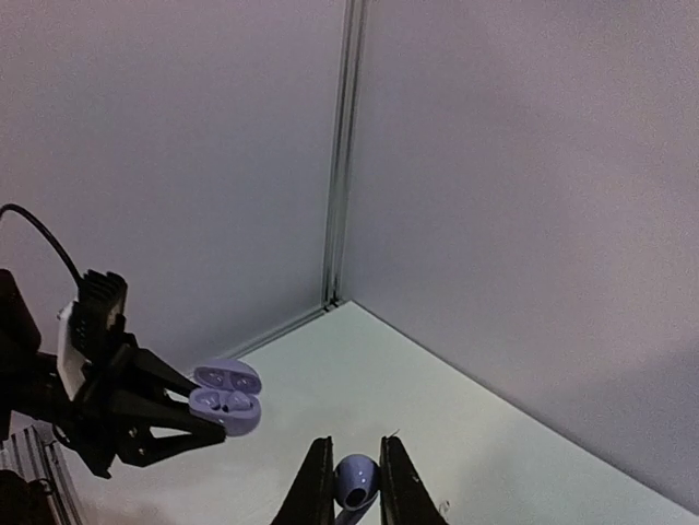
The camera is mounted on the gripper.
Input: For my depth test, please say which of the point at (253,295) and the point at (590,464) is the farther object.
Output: the point at (253,295)
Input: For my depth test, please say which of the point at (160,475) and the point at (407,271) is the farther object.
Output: the point at (407,271)
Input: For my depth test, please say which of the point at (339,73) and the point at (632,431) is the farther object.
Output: the point at (339,73)
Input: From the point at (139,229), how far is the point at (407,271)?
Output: ~50.0cm
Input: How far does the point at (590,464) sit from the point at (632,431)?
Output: ~9.8cm
